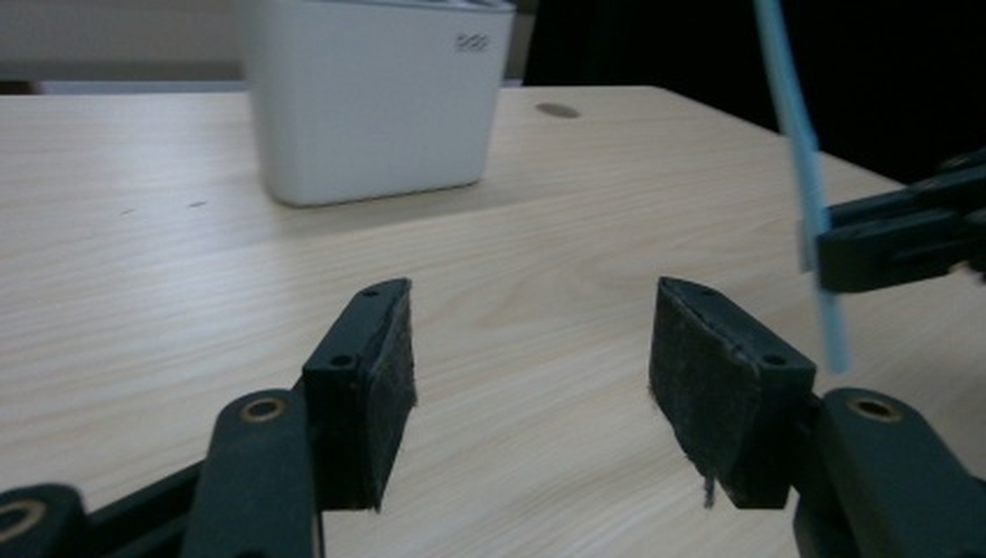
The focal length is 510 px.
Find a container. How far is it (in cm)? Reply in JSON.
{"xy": [373, 98], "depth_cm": 27.3}
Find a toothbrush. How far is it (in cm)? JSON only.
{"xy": [803, 140], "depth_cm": 17.0}
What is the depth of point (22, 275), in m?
0.211
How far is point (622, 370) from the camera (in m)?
0.223
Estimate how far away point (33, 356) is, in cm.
17.9
